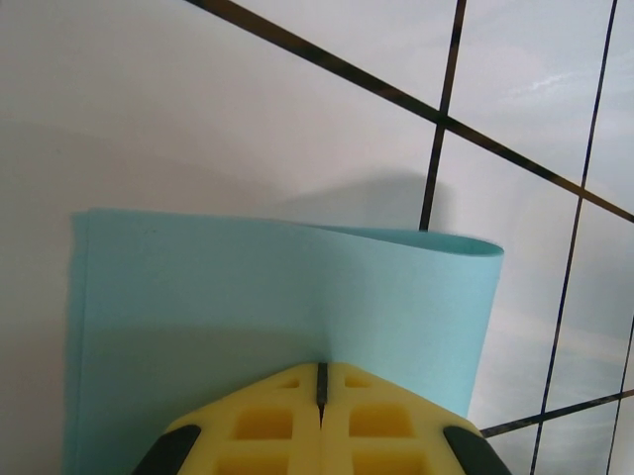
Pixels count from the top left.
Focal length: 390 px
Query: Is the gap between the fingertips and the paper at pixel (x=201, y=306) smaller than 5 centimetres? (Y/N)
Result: Y
